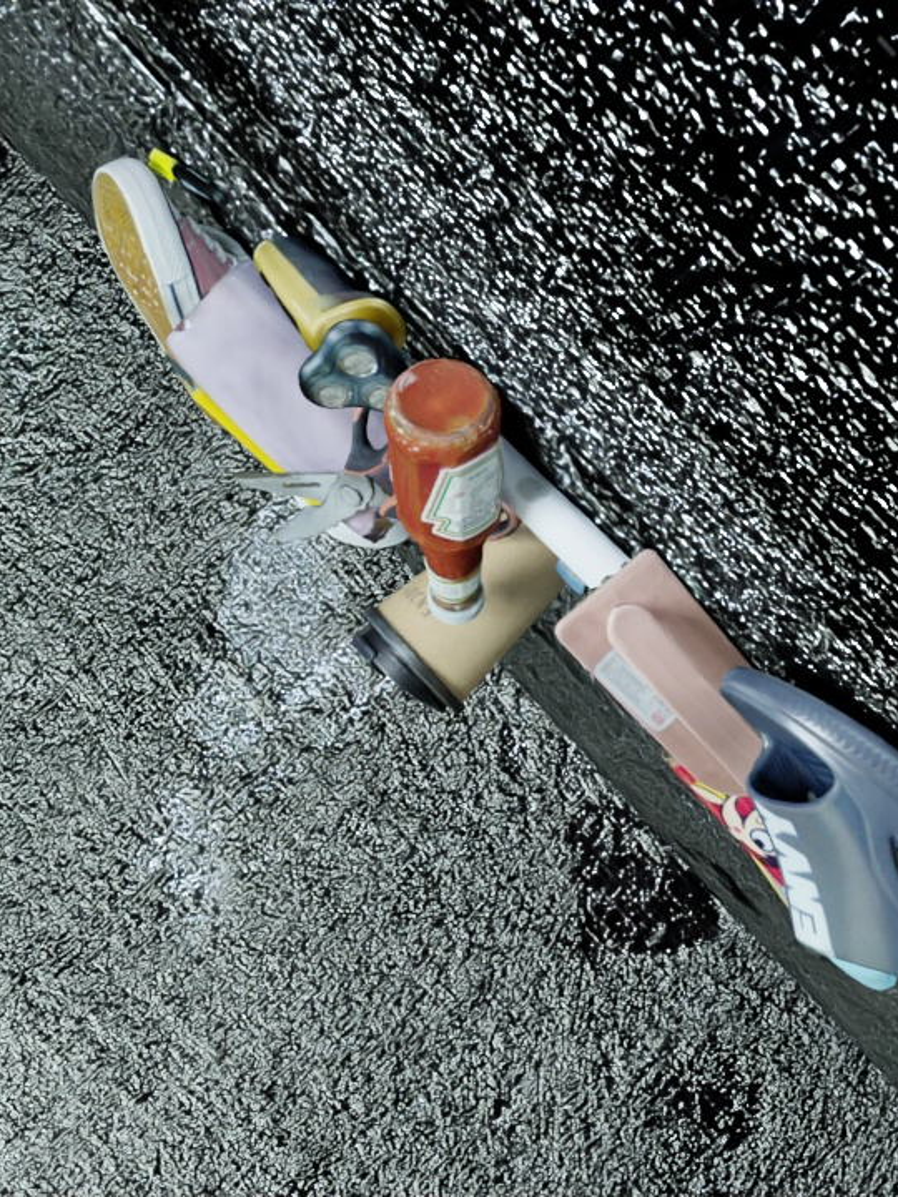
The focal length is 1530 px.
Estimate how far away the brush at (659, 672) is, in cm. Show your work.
Opposite edges: (581, 601), (748, 792)
Physical span across the line of sight ≈ 12.7 cm
Span in the image = √((748 - 581)² + (792 - 601)²) = 254 px
Distance = focal length · physical span / span in the image = 1530 · 12.7 / 254 = 76.5 cm
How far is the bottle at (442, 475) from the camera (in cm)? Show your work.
Opposite edges: (432, 358), (467, 621)
Physical span across the line of sight ≈ 14.4 cm
Span in the image = √((467 - 432)² + (621 - 358)²) = 265 px
Distance = focal length · physical span / span in the image = 1530 · 14.4 / 265 = 83.1 cm
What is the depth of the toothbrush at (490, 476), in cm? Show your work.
Opposite edges: (412, 365), (590, 589)
Physical span across the line of sight ≈ 15.8 cm
Span in the image = √((590 - 412)² + (589 - 365)²) = 286 px
Distance = focal length · physical span / span in the image = 1530 · 15.8 / 286 = 84.5 cm
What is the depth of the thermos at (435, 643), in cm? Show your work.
Opposite edges: (527, 529), (393, 681)
Physical span across the line of sight ≈ 13.2 cm
Span in the image = √((527 - 393)² + (681 - 529)²) = 203 px
Distance = focal length · physical span / span in the image = 1530 · 13.2 / 203 = 99.5 cm
